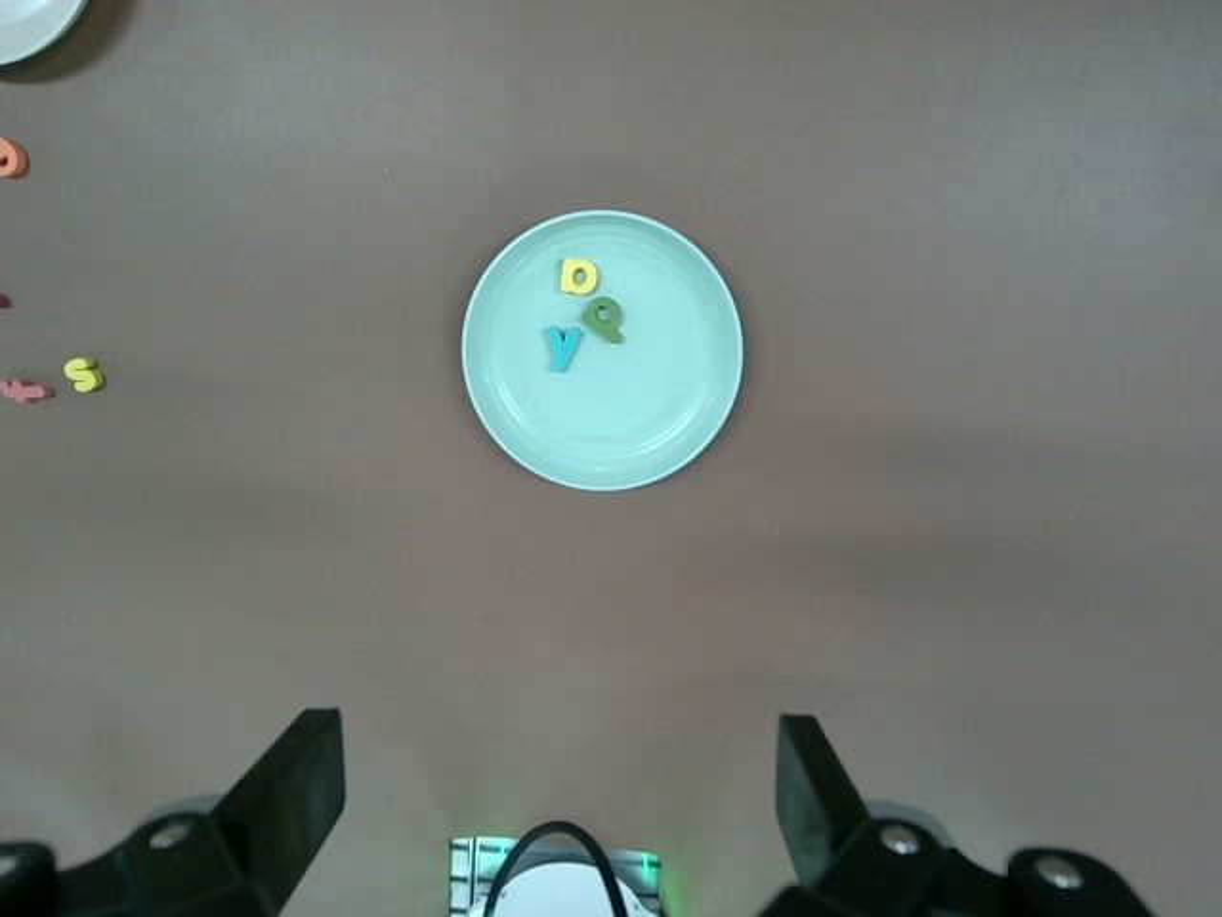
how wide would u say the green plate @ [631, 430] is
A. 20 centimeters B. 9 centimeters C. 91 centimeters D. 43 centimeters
A. 20 centimeters
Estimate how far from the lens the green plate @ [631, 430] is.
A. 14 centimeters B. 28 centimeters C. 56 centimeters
C. 56 centimeters
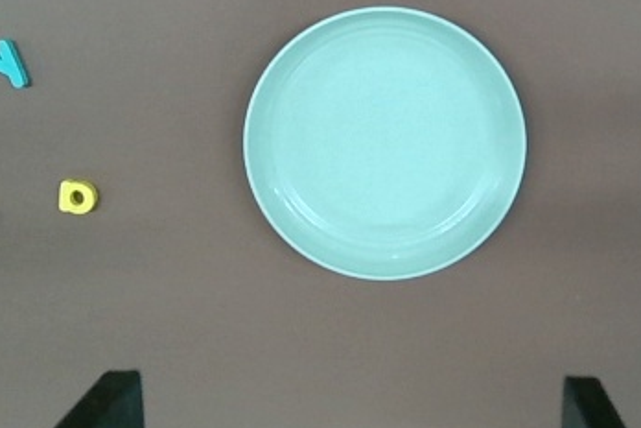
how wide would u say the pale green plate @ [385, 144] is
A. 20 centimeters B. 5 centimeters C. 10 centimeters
A. 20 centimeters
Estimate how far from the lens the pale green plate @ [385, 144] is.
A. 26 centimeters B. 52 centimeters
B. 52 centimeters
